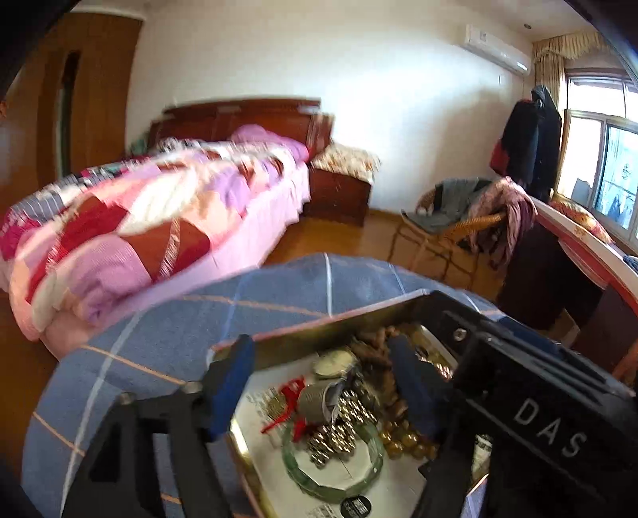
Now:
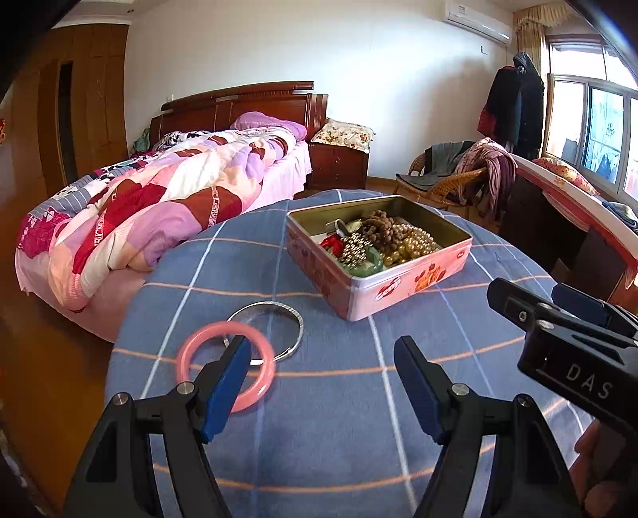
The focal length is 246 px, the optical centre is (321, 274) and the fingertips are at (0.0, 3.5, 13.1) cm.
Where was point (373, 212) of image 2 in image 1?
[374, 332]
